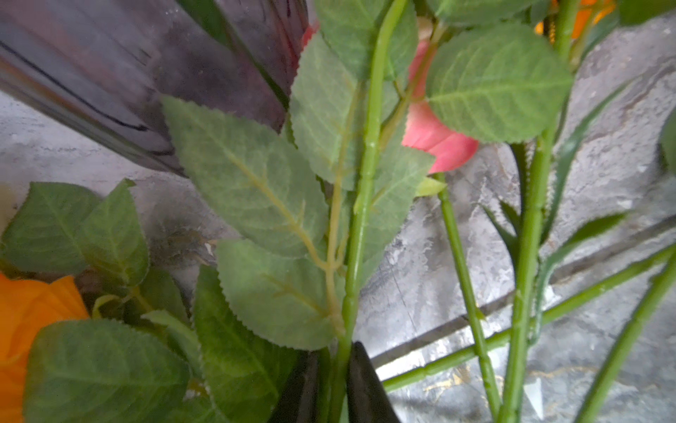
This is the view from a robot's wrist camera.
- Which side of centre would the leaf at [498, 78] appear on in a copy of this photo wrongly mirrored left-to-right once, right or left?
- Left.
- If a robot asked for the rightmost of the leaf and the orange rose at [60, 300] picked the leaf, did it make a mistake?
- No.
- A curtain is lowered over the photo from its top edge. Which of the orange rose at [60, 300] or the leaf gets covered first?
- The leaf.
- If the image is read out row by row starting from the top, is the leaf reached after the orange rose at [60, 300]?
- No.
